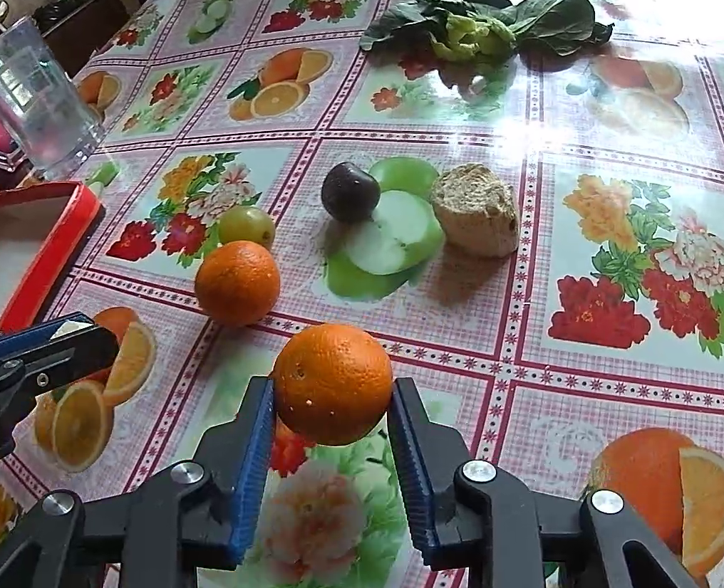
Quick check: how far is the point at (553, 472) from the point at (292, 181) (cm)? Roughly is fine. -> 19 cm
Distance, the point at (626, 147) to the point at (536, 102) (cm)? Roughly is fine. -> 6 cm
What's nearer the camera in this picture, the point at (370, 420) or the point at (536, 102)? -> the point at (370, 420)
